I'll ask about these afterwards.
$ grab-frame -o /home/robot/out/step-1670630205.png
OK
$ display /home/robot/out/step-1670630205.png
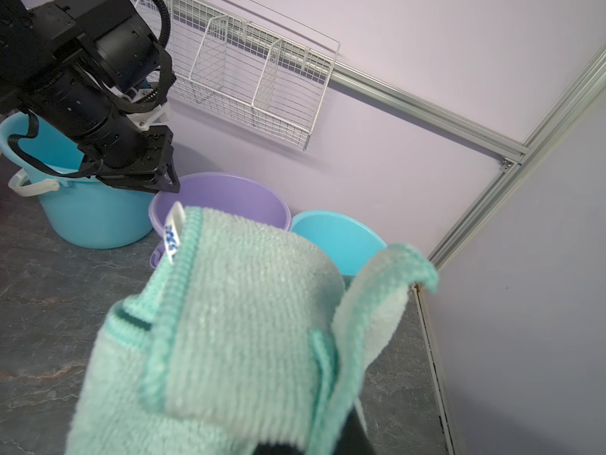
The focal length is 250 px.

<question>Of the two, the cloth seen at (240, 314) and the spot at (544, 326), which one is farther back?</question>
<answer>The spot at (544, 326).</answer>
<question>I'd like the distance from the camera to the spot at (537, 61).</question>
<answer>~0.476 meters.</answer>
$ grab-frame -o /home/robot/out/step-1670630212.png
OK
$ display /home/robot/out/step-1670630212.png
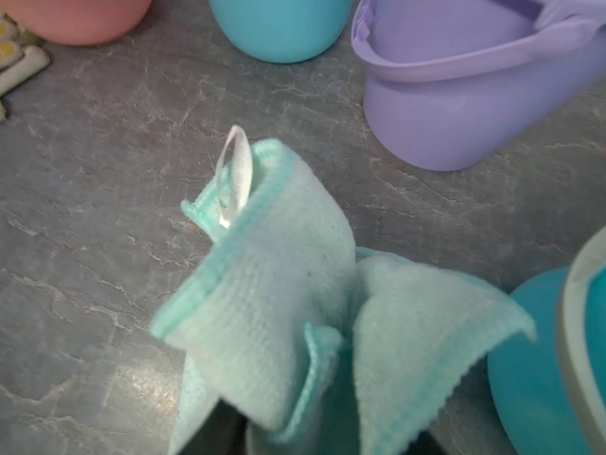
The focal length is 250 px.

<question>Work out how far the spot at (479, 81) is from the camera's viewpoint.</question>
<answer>~0.145 meters.</answer>
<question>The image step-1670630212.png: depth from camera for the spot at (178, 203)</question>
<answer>~0.268 meters.</answer>
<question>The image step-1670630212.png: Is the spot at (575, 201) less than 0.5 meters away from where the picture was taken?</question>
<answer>Yes.</answer>
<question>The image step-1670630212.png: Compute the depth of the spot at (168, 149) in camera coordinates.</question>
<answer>~0.288 meters.</answer>
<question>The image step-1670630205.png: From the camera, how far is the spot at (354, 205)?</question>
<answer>~0.707 meters.</answer>
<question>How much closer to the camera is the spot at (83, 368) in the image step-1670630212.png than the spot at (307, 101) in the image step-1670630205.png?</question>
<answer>0.341 meters.</answer>
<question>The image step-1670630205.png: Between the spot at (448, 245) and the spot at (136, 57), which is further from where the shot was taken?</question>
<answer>The spot at (448, 245).</answer>
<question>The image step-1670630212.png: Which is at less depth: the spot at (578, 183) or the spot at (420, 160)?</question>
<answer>The spot at (420, 160).</answer>
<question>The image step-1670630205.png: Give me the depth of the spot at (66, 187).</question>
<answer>~0.374 meters.</answer>
